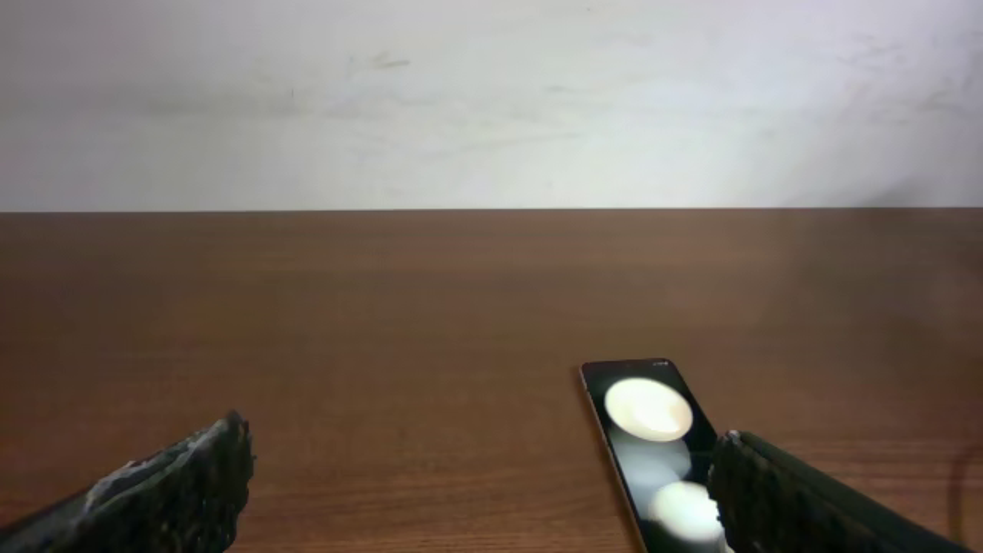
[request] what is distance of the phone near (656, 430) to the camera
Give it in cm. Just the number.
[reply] 31.0
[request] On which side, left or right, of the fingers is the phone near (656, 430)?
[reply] right
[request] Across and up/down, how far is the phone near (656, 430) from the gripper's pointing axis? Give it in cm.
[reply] right by 10.3 and down by 14.9
